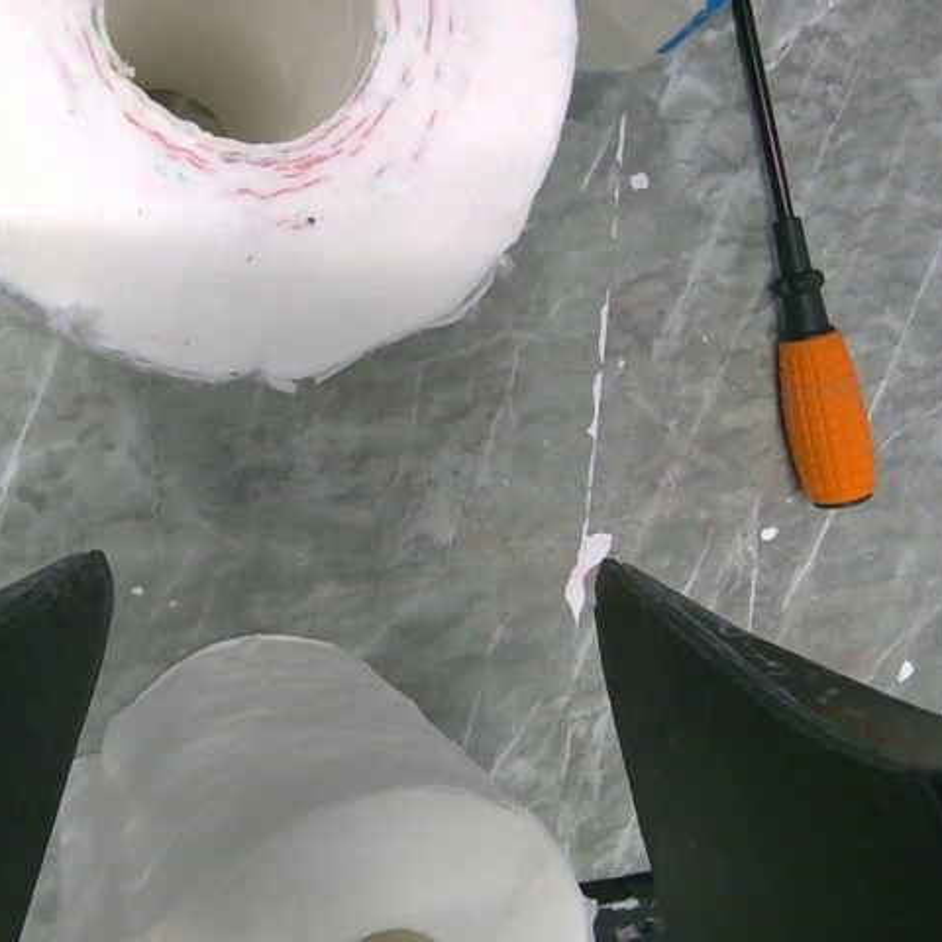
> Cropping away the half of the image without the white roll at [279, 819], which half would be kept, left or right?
Left
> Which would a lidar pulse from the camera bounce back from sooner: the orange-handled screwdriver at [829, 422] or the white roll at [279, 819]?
The white roll
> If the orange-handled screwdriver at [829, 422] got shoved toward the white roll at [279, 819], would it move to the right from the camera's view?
No
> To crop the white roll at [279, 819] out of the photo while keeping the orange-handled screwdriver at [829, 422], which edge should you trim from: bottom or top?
Bottom
